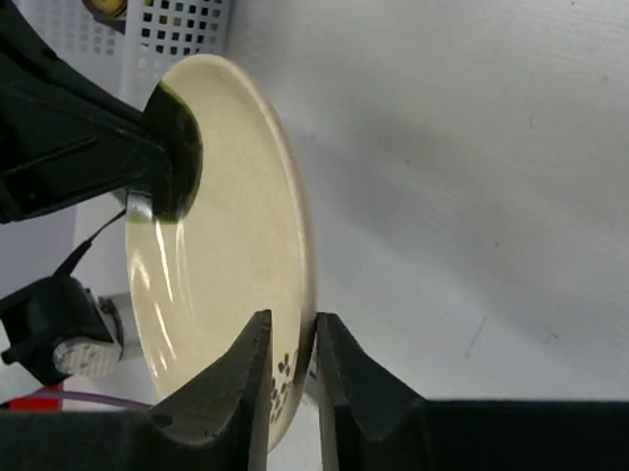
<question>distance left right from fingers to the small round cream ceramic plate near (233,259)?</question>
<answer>left by 2.3 centimeters</answer>
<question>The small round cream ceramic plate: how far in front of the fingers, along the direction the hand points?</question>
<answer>5.2 centimeters</answer>
